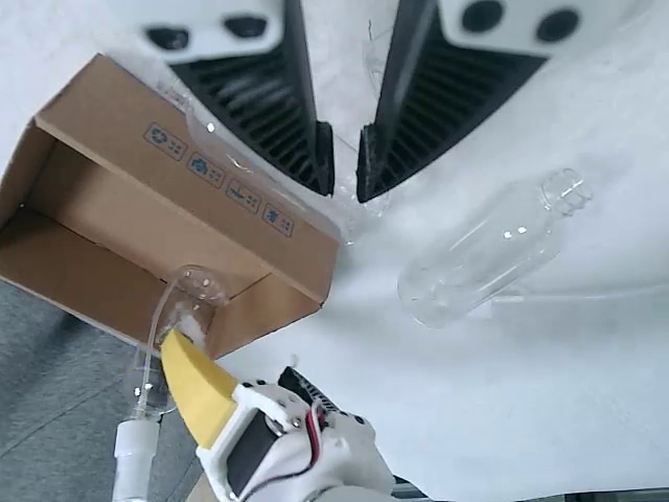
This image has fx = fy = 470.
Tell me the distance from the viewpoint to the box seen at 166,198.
The box seen at 166,198 has a depth from the camera of 0.204 m.
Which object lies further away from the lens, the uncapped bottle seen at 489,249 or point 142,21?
In terms of distance to the camera, between the uncapped bottle seen at 489,249 and point 142,21 the larger belongs to the uncapped bottle seen at 489,249.
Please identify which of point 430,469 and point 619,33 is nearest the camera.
In the comparison between point 430,469 and point 619,33, the closer to the camera is point 619,33.
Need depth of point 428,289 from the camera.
From the look of it, point 428,289 is 0.315 m from the camera.
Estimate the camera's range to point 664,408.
In this image, the depth of point 664,408 is roughly 0.375 m.
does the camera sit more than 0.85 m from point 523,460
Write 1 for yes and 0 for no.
0
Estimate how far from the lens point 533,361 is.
Point 533,361 appears at a camera distance of 0.358 m.
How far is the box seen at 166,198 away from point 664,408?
The box seen at 166,198 and point 664,408 sit about 0.408 m from each other.
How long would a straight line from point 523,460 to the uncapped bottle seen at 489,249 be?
As the crow flies, point 523,460 to the uncapped bottle seen at 489,249 is 0.339 m.
